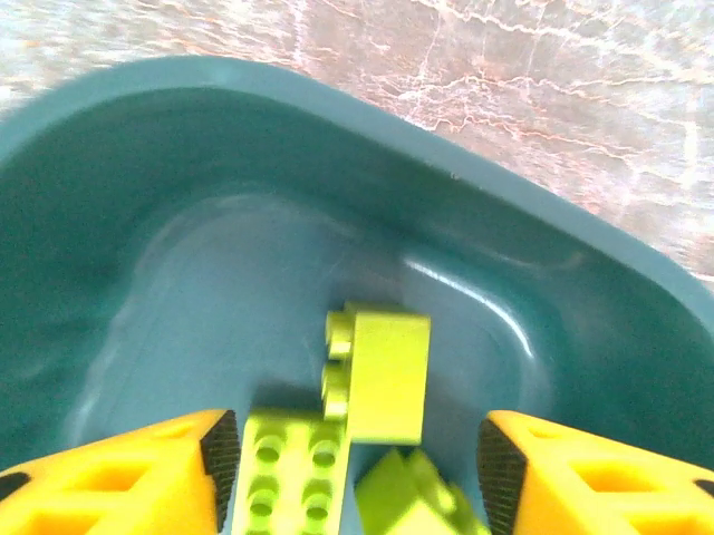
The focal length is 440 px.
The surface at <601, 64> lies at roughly fifteen centimetres from the camera.
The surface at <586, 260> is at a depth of nine centimetres.
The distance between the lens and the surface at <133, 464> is seven centimetres.
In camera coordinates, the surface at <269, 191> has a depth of thirteen centimetres.
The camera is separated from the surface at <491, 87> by fourteen centimetres.
